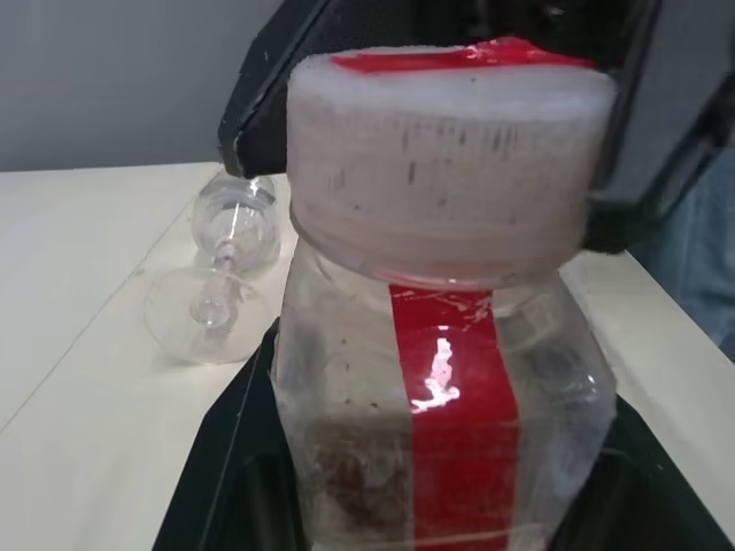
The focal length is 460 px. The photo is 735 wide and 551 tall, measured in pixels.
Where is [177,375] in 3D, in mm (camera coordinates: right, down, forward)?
(-118, 61, 277)

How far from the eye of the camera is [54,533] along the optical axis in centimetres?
20.1

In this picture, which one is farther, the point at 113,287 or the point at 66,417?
the point at 113,287

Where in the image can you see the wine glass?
(223, 269)

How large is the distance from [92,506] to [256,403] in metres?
0.205

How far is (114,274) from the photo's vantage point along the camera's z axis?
0.373m

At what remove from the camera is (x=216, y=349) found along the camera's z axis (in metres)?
0.290

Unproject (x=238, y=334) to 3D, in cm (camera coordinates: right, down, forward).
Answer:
(-8.6, 3.8, 29.8)

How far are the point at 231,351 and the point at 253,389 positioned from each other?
0.233 m

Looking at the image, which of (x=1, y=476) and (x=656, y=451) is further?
(x=1, y=476)

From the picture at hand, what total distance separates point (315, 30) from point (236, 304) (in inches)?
10.85

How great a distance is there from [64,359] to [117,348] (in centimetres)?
3.3

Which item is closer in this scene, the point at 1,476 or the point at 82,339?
the point at 1,476

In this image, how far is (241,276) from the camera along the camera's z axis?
0.347 metres

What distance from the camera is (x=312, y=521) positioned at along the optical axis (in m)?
0.061

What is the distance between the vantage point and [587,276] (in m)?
0.345

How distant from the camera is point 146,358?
290 millimetres

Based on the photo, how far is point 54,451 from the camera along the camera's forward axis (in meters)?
0.236
